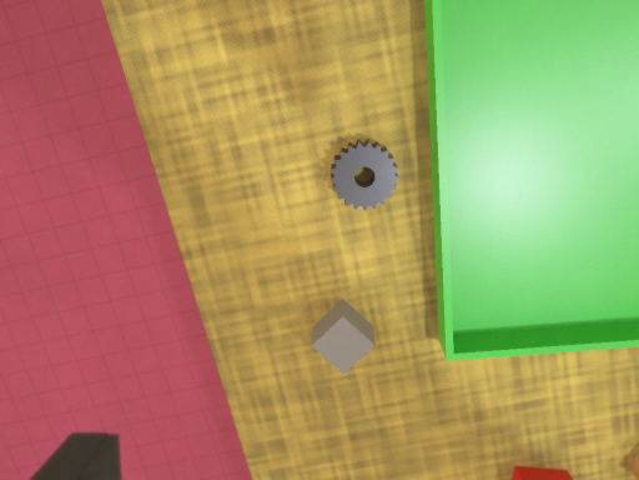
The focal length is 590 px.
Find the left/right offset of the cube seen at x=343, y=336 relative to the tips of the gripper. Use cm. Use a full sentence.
The lateral move that lines the hand up with the cube seen at x=343, y=336 is 0.1 cm left.
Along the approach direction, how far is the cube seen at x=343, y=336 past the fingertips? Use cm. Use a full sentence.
Counting only the direction the gripper points, the cube seen at x=343, y=336 is ahead of the jaw tips by 19.1 cm.
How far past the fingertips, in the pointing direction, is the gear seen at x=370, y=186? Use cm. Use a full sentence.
The approach depth from the fingertips to the gear seen at x=370, y=186 is about 19.0 cm.
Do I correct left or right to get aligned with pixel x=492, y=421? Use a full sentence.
For alignment with pixel x=492, y=421, the direction of travel is right.
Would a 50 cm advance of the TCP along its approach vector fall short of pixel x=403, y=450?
No
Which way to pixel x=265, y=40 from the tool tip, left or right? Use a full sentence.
In the photo, pixel x=265, y=40 is found to the left of the gripper.
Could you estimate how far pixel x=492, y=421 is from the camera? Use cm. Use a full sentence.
From the lens, pixel x=492, y=421 is about 33.7 cm away.
